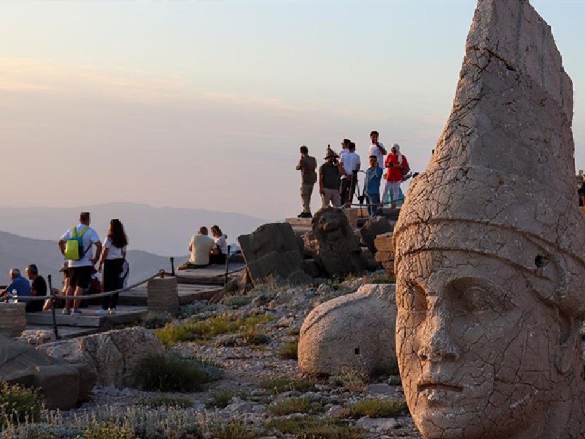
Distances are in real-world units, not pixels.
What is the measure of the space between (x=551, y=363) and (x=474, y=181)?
46.2 inches

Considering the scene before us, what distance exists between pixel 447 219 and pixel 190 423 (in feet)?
13.9

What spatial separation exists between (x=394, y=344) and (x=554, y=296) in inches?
243

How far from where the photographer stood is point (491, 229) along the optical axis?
5886mm

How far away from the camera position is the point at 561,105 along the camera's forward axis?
645 cm

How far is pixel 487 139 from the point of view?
6.12 m

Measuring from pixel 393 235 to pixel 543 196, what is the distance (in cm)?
106

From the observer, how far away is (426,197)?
616 cm

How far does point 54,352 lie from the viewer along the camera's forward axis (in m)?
12.9

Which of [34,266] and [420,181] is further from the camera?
[34,266]

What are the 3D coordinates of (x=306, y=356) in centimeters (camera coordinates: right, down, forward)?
(17, 166, 1228)

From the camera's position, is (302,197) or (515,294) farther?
(302,197)

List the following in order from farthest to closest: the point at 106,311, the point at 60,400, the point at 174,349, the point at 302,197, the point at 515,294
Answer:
the point at 302,197 → the point at 106,311 → the point at 174,349 → the point at 60,400 → the point at 515,294

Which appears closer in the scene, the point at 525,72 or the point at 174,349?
the point at 525,72

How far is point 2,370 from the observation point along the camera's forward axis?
38.2 feet

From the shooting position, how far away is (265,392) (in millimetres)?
11552

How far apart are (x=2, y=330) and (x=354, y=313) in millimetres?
7485

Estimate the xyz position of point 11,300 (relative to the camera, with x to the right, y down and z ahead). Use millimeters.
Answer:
(-5242, 1505, 18936)

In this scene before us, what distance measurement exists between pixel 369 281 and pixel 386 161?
5.31m

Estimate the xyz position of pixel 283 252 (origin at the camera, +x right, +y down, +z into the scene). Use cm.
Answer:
(-19, 71, 2193)

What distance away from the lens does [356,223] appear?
25.1m

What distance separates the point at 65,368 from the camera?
37.4ft

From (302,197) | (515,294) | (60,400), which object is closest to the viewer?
(515,294)
